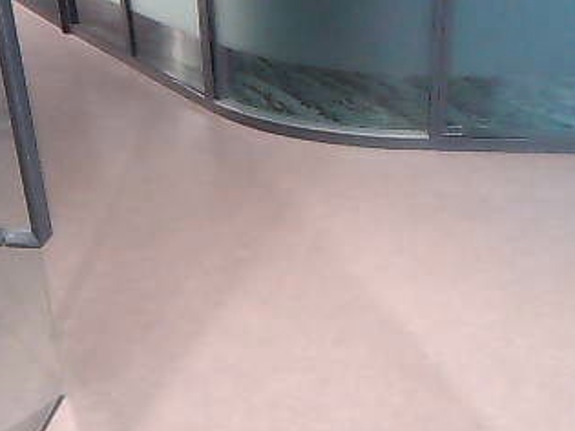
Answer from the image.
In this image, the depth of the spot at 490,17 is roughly 99.6 in.
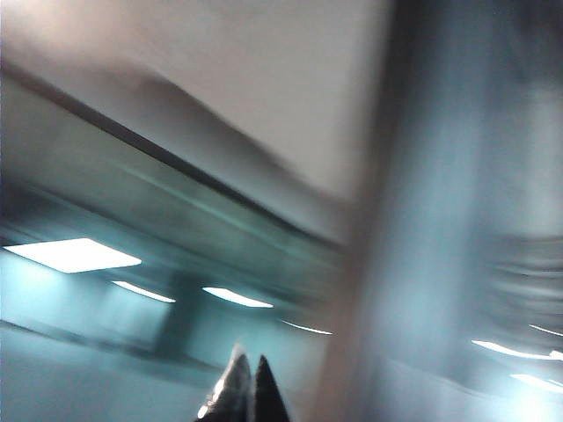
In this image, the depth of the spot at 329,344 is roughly 13.2 in.
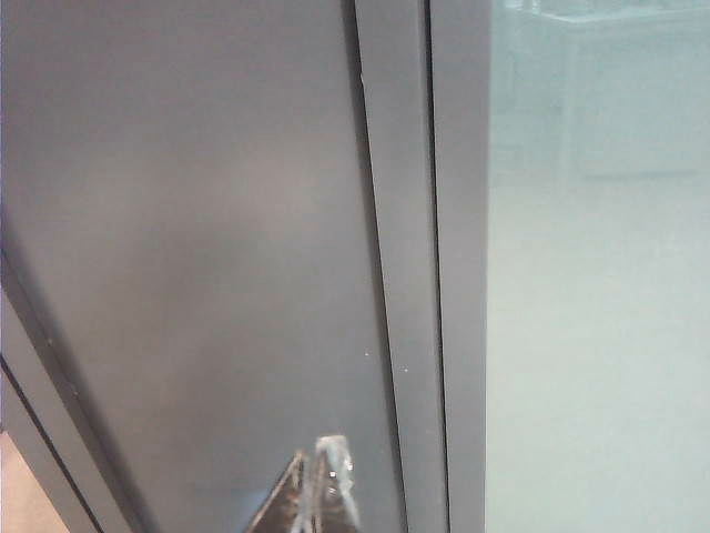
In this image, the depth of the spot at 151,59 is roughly 8.9 in.
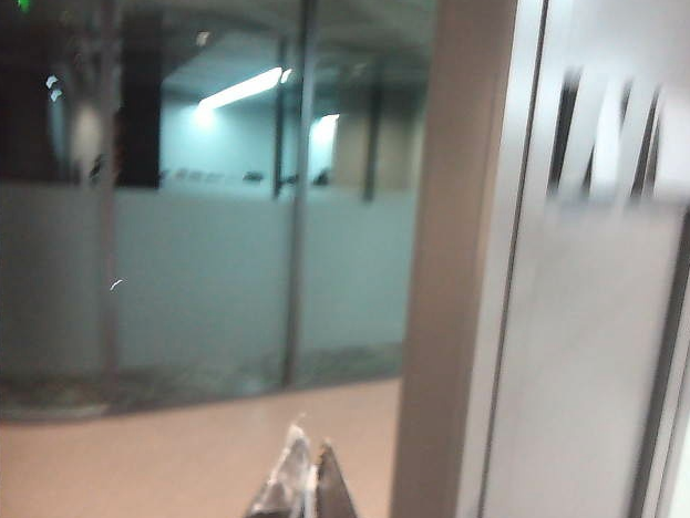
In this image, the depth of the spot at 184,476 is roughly 82.5 in.
